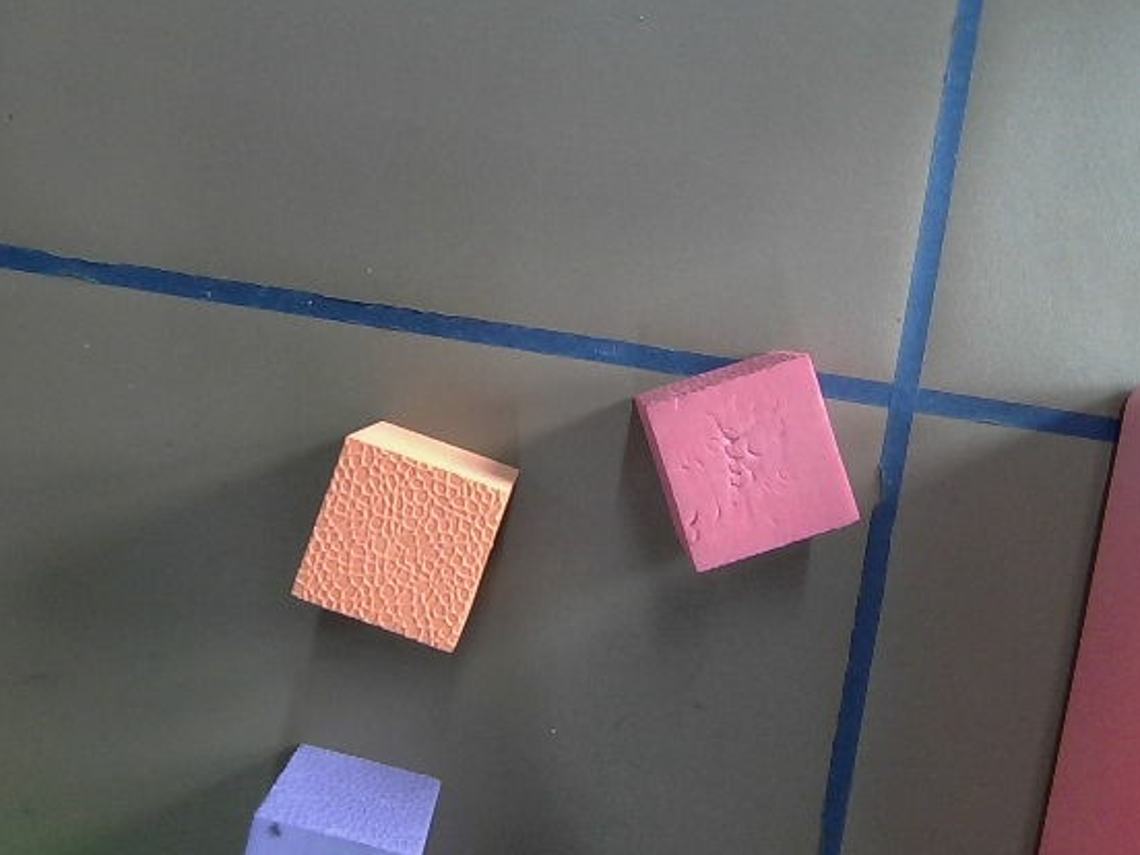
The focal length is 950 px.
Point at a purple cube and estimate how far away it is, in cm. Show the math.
Position in the image: (335, 804)
Opposite edges: (265, 801), (434, 801)
Apparent span = 434 - 265 = 169 px
Physical span: about 6.5 cm
Distance = focal length * physical span / apparent span = 950 * 6.5 / 169 = 36.5 cm
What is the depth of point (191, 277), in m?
0.391
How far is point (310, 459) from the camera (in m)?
0.391
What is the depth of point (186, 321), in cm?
39.1
